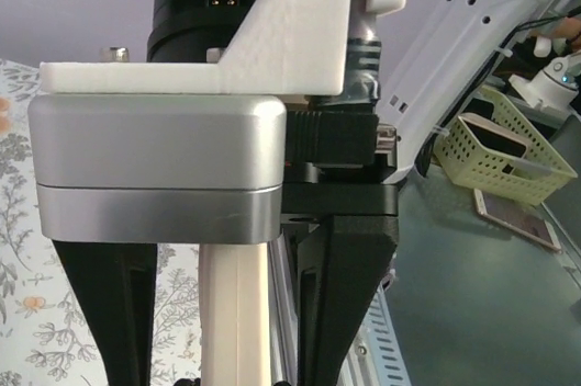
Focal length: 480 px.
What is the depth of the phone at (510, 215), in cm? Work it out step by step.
Actual size ≈ 16.0 cm
Edges: (474, 198), (557, 238)
Size in pixels = √((557 - 474)² + (238 - 198)²) = 92 px
Distance from the camera = focal length · actual size / size in pixels = 480 · 16.0 / 92 = 83.5 cm
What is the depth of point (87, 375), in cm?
38.2
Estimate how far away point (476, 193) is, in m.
0.814
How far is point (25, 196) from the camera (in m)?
0.487
